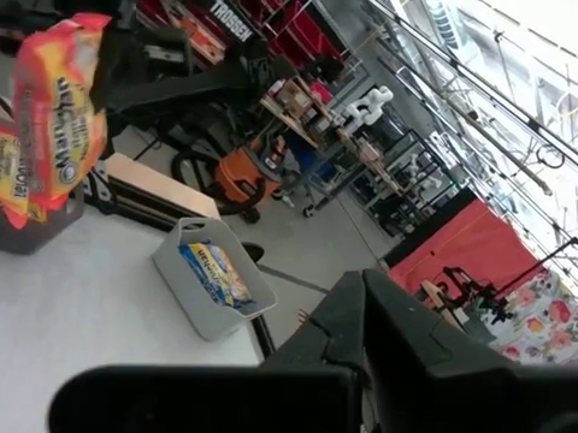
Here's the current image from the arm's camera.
Prompt: Which has the larger depth value, the spot at pixel column 397, row 52 or the spot at pixel column 90, row 79?
Response: The spot at pixel column 397, row 52.

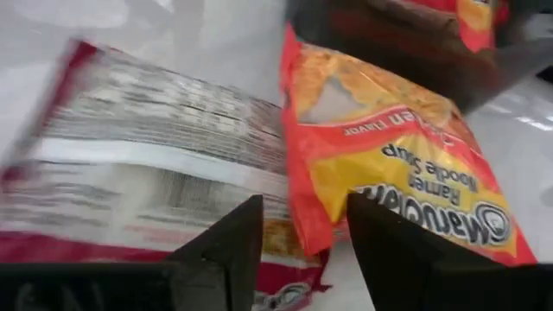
Prompt: Which has the larger depth value, the spot at pixel column 345, row 89 or the spot at pixel column 293, row 187?
Response: The spot at pixel column 345, row 89.

